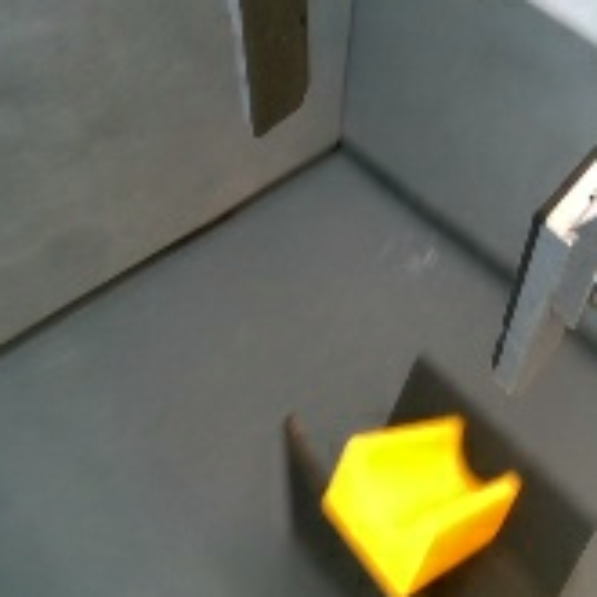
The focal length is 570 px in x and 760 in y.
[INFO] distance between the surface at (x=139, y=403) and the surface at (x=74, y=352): 6 cm
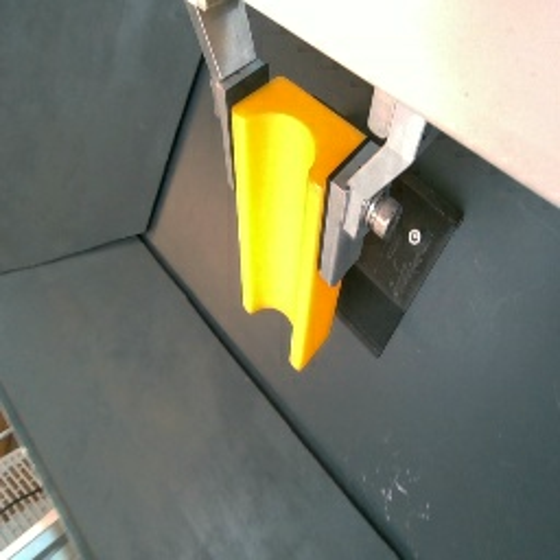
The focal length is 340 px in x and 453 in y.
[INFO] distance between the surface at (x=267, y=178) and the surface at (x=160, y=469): 29 cm
